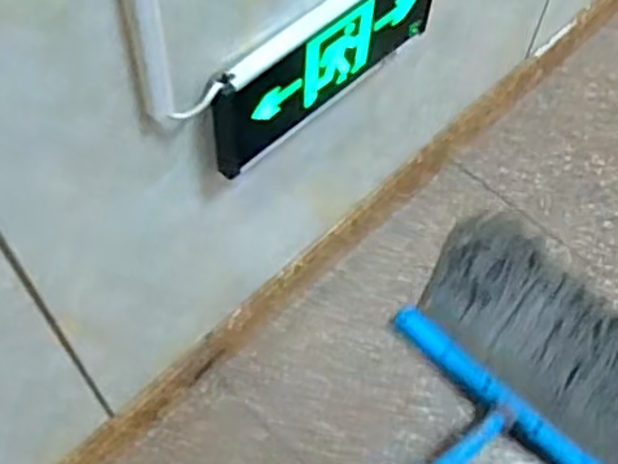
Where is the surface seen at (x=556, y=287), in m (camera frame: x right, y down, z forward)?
(0.418, 0.094, 1.319)

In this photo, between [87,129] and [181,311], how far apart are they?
0.438 m

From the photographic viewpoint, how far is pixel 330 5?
0.806 m

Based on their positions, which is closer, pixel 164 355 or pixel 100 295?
pixel 100 295

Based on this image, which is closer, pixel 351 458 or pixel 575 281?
pixel 351 458

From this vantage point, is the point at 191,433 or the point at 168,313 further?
the point at 191,433

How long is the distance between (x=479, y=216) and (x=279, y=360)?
44.8 cm

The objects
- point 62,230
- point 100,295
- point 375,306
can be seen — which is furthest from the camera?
point 375,306

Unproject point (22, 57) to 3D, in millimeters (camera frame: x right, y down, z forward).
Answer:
(-204, -124, 551)

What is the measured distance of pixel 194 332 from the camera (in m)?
1.106

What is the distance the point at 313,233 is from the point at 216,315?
0.688 feet

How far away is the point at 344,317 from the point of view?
130.4cm

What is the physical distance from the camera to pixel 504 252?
1.353 metres

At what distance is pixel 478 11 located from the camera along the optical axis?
3.746 feet

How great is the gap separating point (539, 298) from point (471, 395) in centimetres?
21.6

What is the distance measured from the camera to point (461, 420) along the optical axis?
1203 millimetres

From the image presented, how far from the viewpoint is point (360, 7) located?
83.3 cm

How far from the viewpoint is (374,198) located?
1330 mm

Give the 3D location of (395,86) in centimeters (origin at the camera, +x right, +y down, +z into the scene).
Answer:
(12.0, -20.3, 108.3)

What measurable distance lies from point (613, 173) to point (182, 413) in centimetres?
91.4

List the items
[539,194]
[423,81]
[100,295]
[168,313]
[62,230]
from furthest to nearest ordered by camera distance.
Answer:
[539,194] > [423,81] > [168,313] > [100,295] > [62,230]

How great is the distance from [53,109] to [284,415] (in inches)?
29.59

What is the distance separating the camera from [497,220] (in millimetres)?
1400
